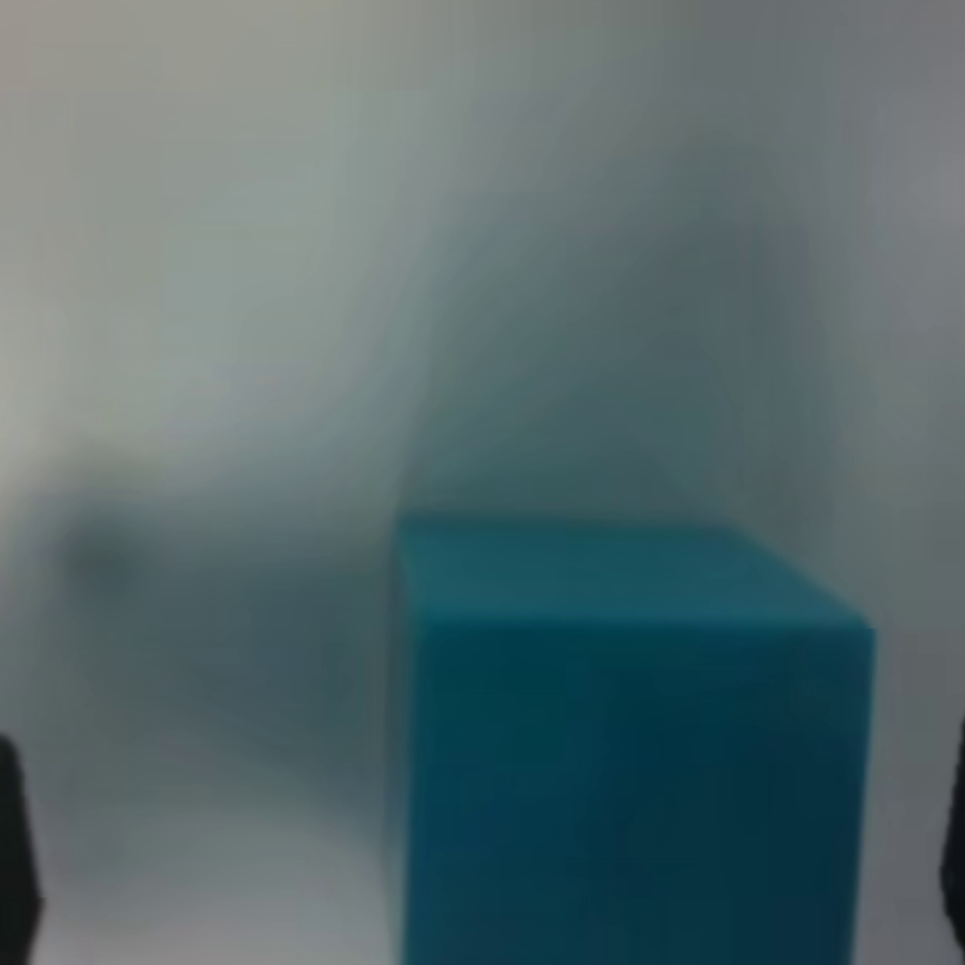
| lateral correction for the blue cube at pixel <629, 732> (cm) | right by 1.4 |
